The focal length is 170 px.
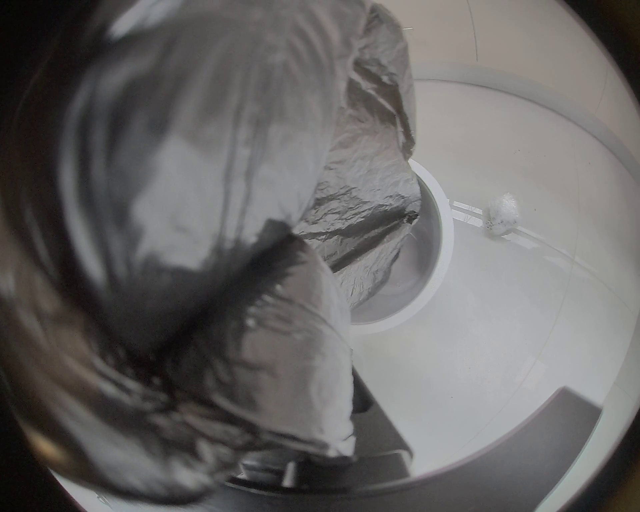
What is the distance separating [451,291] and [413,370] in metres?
0.203

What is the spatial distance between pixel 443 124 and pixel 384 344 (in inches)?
23.80

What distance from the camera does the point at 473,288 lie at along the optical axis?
28.9 centimetres

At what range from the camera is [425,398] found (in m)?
0.297

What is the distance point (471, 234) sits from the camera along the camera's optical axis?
0.986 feet

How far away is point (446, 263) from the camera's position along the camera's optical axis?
0.141 m

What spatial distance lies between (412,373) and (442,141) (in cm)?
58.6

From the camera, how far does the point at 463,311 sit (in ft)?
0.965

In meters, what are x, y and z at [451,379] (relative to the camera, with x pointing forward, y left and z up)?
(0.278, -0.298, -0.280)

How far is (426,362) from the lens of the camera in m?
0.317

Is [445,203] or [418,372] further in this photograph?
[418,372]

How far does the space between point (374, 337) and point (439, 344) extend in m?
0.156

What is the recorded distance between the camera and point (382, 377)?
0.365m

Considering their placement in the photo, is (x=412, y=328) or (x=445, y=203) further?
(x=412, y=328)

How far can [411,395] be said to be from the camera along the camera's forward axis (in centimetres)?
31.8

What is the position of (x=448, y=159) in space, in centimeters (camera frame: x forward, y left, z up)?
(33.4, -31.9, 24.0)

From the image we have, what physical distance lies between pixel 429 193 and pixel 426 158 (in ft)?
1.058

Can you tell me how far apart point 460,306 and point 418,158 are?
37.6 cm

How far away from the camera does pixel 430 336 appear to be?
32.4cm

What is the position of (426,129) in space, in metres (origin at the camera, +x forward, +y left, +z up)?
(0.365, -0.294, 0.352)
